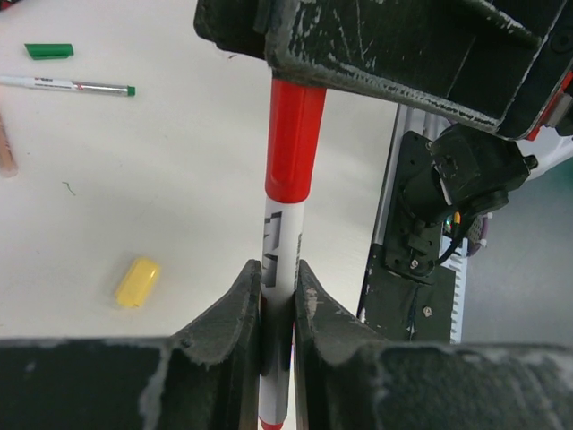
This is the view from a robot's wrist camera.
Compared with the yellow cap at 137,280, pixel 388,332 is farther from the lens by 8.1 cm.
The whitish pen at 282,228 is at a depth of 9.7 cm.
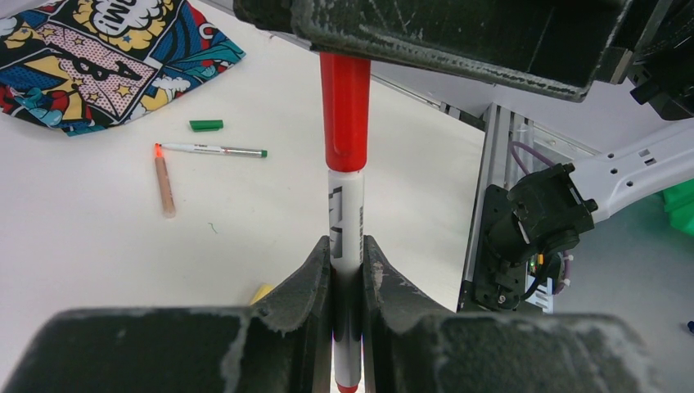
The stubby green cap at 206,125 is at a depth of 46.7 cm.
